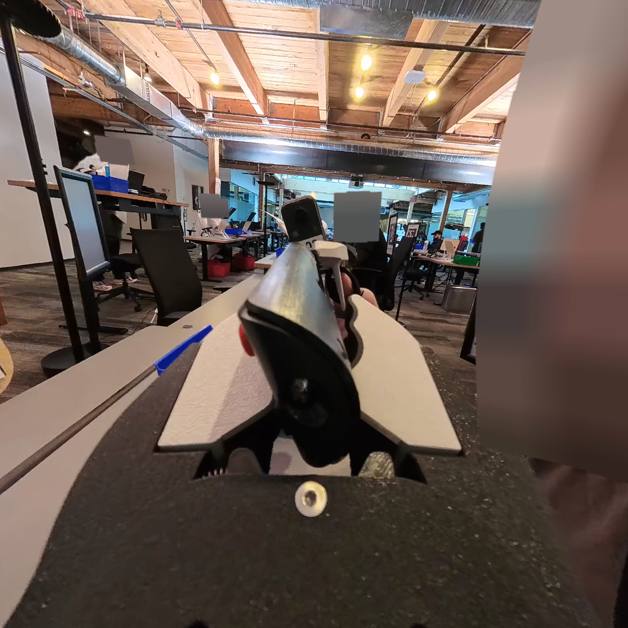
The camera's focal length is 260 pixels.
**Estimate depth: point 219,32. No need to be exact. Spell it out.**
Three hundred twelve centimetres

**Point 54,243 and point 212,53: distance? No need to be exact. Spell it out.**
Four hundred forty-five centimetres

**Roughly how far is point 317,274 from point 219,32 in the actual scene? No need to be exact. Spell it out.**
Four hundred sixty-one centimetres

**What's farther from the viewpoint: point 317,274 or point 54,243?**
Point 54,243

**Which one's nearer, point 293,206 or point 228,240?**
Point 293,206

**Does point 220,308 sit beyond the 240 centimetres mark from the camera? (Y/N)**
N

